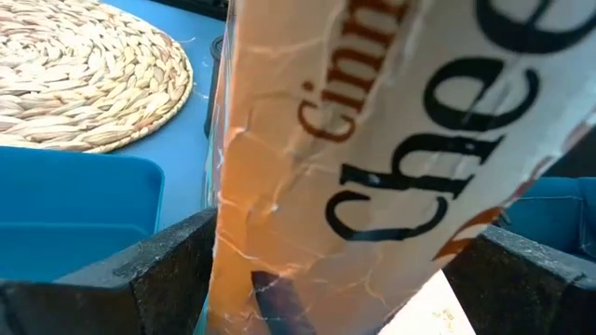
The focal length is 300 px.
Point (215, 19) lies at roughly 58 centimetres from the camera.
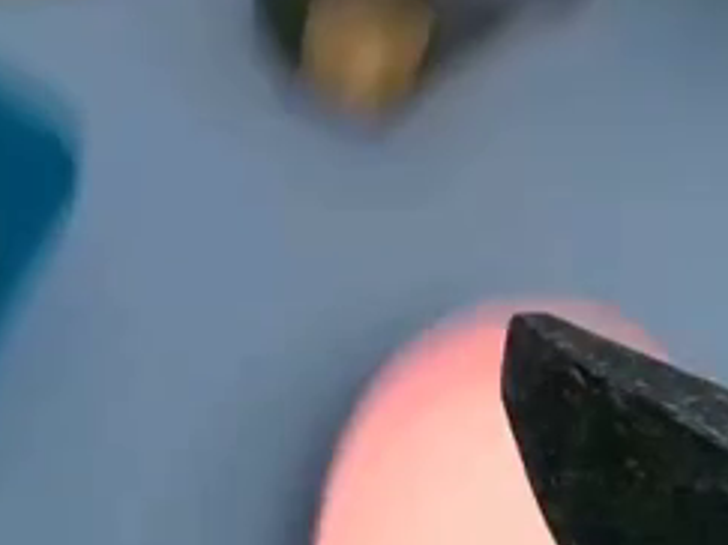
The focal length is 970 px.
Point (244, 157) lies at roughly 36 centimetres from the camera.
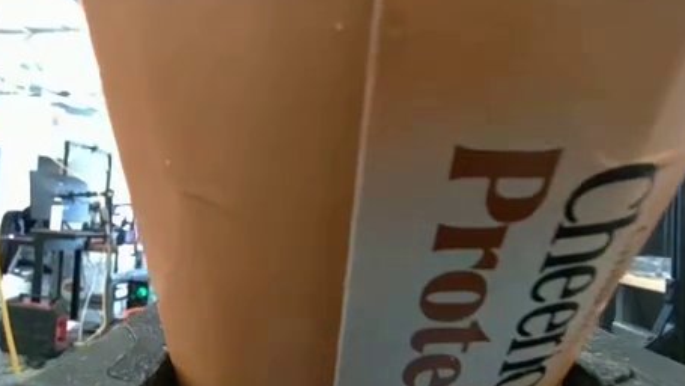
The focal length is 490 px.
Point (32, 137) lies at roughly 428 centimetres from the camera.
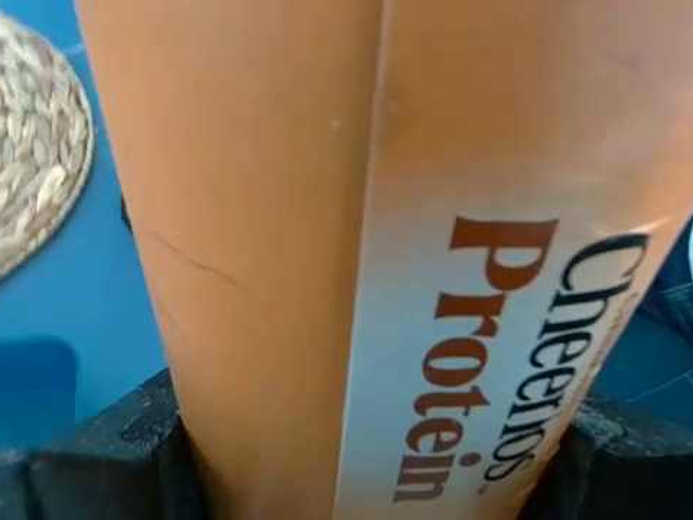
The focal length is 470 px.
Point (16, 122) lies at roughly 37 centimetres from the camera.
